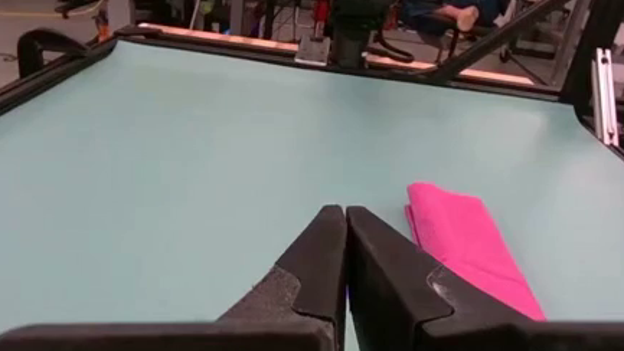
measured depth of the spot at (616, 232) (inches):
18.3
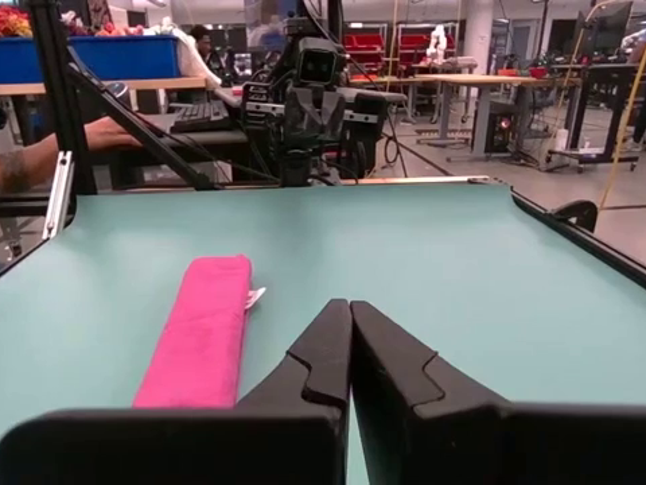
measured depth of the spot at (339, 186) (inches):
32.8
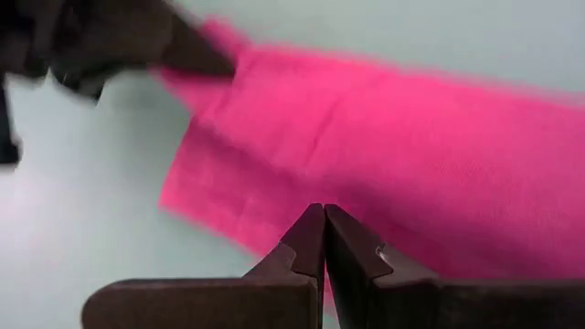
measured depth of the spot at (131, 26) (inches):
5.6
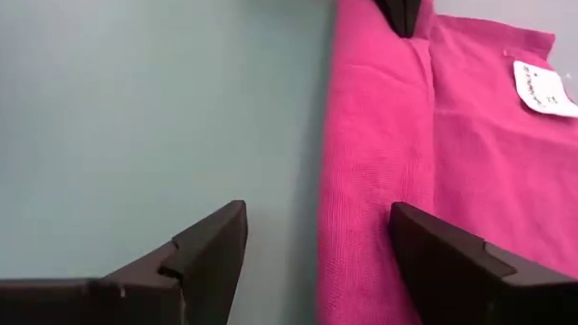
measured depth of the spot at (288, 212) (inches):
4.7
